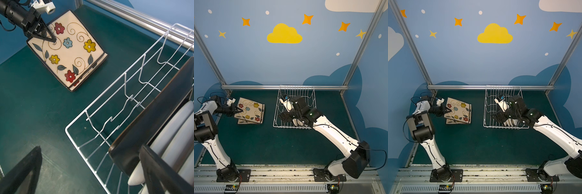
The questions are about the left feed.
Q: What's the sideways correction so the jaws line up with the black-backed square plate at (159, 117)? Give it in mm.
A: Right 102 mm
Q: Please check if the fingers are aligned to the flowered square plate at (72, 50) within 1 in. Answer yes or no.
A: No
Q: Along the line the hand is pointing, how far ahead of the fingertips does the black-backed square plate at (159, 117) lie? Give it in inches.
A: 2.3 in
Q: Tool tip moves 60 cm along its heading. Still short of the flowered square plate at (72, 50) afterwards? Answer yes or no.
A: No
